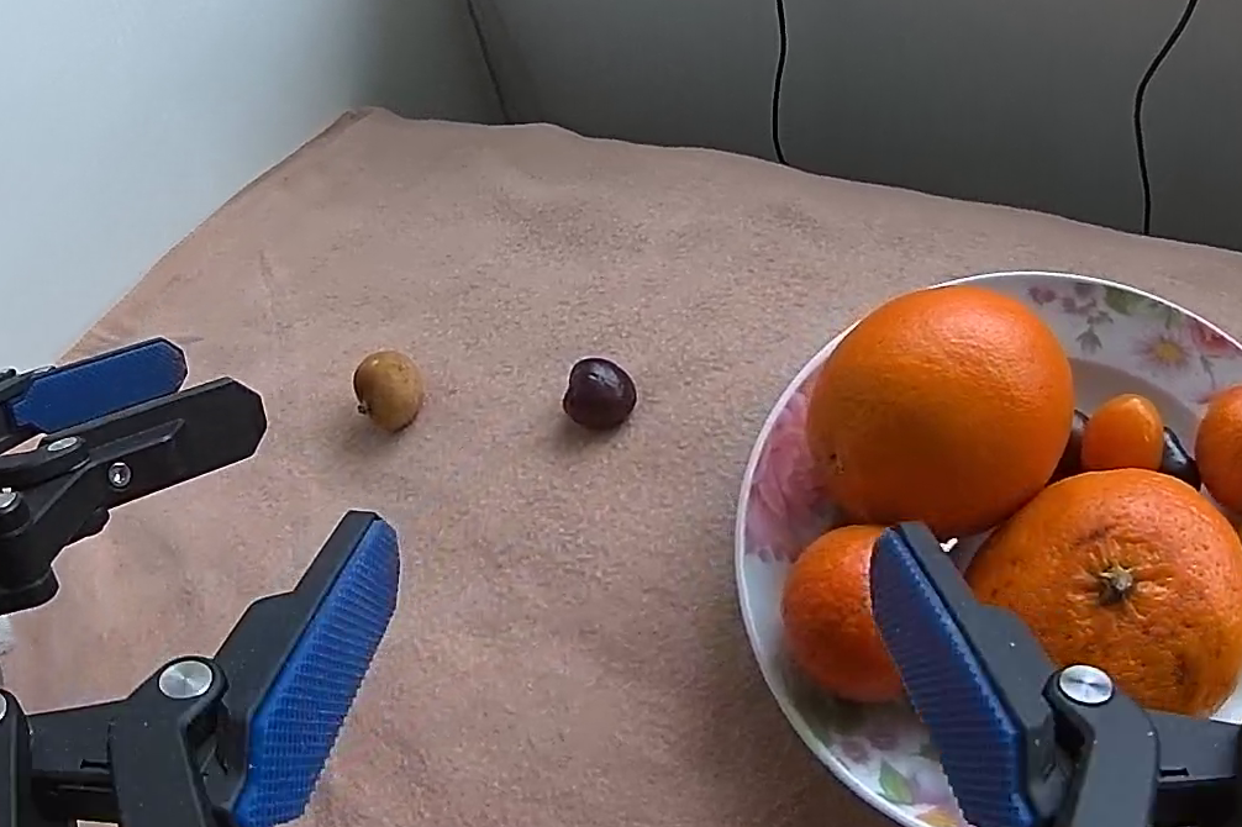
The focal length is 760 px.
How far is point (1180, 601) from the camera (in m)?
0.115
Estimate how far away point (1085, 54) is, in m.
0.348
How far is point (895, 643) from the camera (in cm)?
9.8
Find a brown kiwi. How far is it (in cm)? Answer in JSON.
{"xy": [389, 390], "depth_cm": 27.3}
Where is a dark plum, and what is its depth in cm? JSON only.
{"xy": [600, 393], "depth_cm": 25.6}
